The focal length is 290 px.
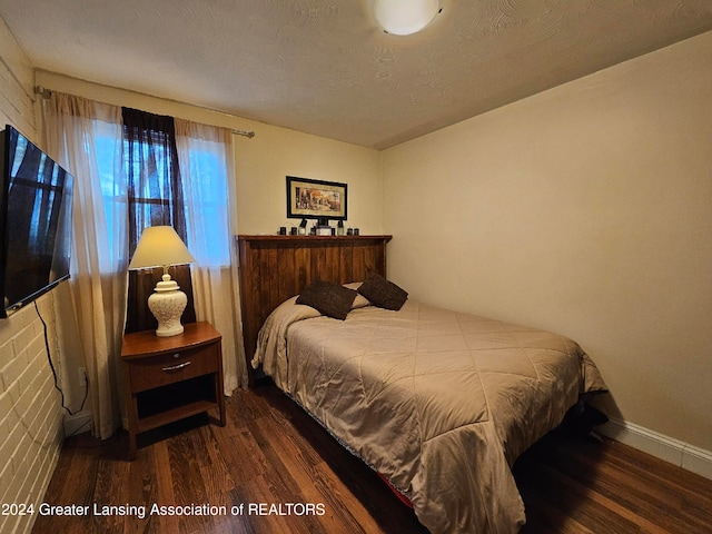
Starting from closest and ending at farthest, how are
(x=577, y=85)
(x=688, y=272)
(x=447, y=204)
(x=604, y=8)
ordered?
(x=604, y=8) < (x=688, y=272) < (x=577, y=85) < (x=447, y=204)

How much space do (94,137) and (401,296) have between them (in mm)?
2608

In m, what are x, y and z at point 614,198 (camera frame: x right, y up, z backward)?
(1.65, 0.44, -1.85)

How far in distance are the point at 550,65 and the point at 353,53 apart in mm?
1211

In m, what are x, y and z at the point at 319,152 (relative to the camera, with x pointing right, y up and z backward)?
(-0.37, 1.18, -3.01)

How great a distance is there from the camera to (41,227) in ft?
4.21

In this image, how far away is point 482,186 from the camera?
2.52 metres

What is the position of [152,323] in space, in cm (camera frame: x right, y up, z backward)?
(-151, -42, -217)

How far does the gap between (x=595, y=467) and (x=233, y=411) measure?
2419mm

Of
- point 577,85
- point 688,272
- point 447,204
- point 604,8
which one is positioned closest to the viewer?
point 604,8

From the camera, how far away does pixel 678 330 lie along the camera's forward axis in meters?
1.68

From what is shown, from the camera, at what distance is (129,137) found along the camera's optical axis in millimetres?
1992

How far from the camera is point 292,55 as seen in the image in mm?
1646

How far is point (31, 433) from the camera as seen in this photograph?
1.41m

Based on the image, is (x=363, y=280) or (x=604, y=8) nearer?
(x=604, y=8)

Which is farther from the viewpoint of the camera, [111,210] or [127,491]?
[111,210]

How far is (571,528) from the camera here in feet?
4.36

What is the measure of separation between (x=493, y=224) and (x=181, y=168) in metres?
2.52

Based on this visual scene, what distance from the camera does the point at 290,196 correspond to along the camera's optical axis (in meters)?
2.84

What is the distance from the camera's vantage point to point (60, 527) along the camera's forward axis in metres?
1.34

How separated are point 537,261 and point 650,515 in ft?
4.85

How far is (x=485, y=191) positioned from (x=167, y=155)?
2.53 metres
